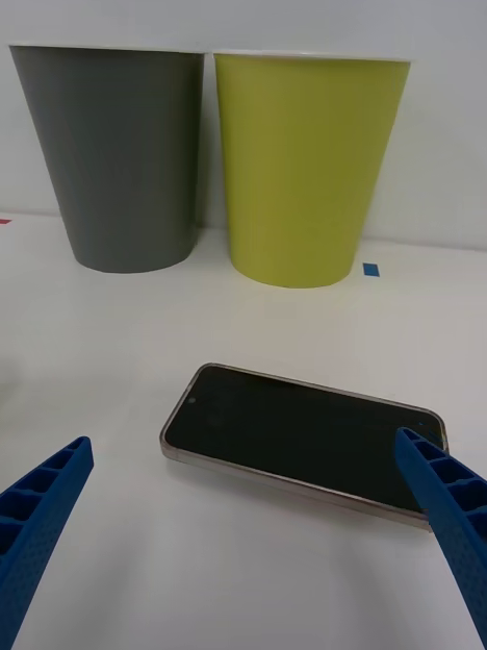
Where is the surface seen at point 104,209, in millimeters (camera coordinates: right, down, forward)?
(-152, -126, 446)

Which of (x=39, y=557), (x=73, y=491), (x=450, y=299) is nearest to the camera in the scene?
(x=39, y=557)

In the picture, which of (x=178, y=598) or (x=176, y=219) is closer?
(x=178, y=598)

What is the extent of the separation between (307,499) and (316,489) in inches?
1.64

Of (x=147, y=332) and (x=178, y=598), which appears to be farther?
(x=147, y=332)

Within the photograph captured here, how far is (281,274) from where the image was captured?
468mm

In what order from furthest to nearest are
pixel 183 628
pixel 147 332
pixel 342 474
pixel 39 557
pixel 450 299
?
pixel 450 299
pixel 147 332
pixel 342 474
pixel 183 628
pixel 39 557

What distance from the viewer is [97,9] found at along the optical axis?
495 mm

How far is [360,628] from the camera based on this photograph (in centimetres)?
19.0

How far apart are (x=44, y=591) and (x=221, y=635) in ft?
0.294

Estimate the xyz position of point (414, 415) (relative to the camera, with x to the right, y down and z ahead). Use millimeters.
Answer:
(108, 57, 256)

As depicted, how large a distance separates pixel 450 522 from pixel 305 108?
35.0 cm

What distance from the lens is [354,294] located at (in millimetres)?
469

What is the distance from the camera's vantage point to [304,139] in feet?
1.233

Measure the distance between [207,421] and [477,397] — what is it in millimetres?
227

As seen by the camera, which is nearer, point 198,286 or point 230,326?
point 230,326

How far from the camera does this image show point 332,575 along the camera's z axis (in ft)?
0.687

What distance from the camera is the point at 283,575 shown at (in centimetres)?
20.9

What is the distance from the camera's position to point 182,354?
0.363 meters

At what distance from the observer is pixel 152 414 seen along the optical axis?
30.0 centimetres

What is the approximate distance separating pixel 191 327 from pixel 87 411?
0.436ft

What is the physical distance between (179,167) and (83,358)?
0.797ft

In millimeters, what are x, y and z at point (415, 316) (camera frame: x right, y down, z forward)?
(183, -10, 433)
